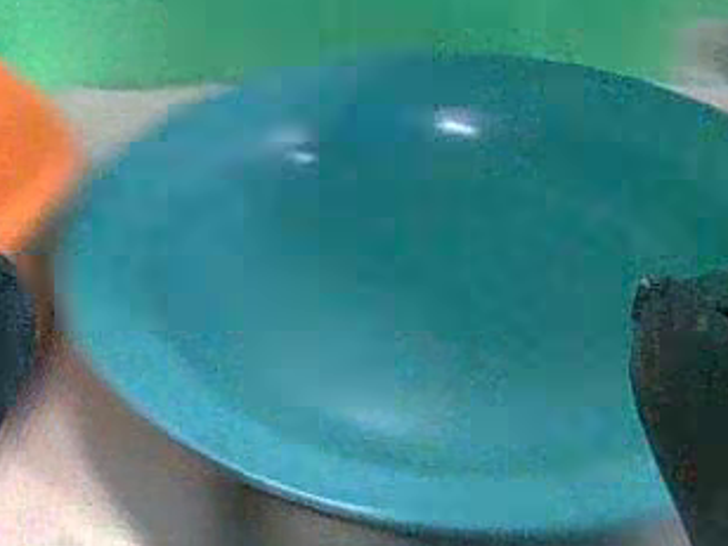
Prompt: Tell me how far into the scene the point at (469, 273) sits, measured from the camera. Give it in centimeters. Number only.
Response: 30.3

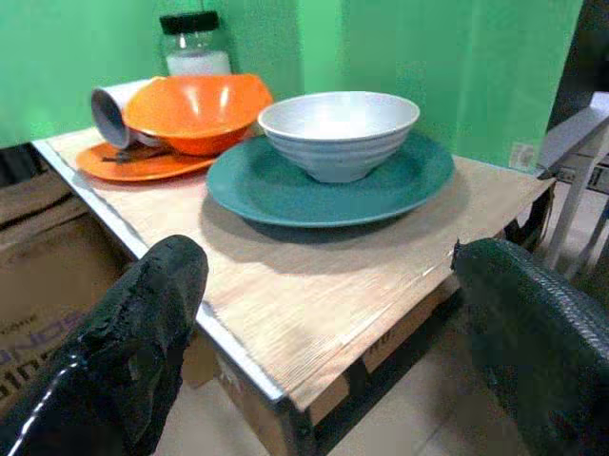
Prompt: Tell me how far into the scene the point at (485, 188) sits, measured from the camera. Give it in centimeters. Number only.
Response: 34.2

